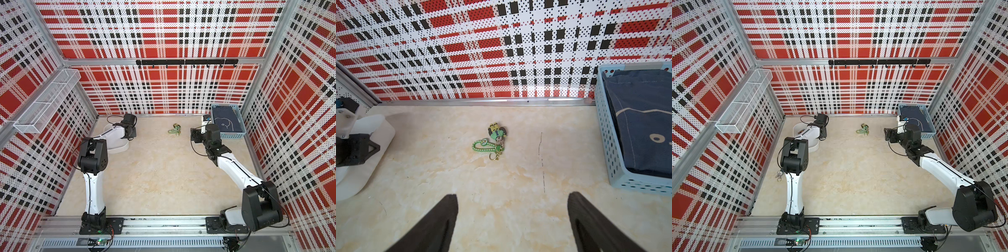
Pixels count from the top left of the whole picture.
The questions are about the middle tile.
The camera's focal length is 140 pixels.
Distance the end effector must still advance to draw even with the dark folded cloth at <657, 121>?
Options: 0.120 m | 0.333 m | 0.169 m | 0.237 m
0.169 m
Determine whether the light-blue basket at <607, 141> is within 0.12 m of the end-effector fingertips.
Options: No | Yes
No
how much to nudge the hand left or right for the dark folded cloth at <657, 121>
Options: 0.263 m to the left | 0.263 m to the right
0.263 m to the right
